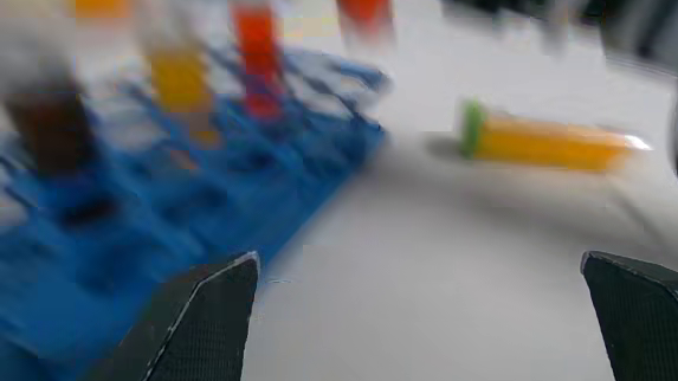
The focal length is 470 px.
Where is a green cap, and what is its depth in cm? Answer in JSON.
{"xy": [475, 114], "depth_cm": 29.9}
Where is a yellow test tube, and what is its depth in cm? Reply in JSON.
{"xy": [492, 136], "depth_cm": 30.0}
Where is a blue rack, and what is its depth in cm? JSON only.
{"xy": [193, 205], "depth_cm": 19.2}
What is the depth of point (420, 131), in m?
0.329
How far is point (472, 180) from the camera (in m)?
0.287
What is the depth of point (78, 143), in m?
0.183
